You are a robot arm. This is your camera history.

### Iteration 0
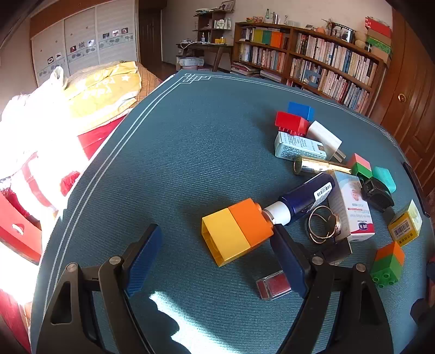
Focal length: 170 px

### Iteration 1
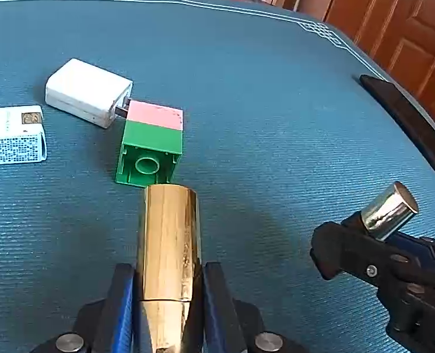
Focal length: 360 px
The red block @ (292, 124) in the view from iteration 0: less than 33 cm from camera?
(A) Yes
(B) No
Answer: A
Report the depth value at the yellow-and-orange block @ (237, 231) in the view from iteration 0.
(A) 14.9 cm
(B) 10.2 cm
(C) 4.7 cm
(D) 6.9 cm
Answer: B
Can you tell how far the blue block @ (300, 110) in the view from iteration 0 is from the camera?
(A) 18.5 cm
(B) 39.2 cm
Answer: A
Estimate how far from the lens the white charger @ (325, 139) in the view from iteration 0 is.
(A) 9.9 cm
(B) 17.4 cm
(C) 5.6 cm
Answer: B
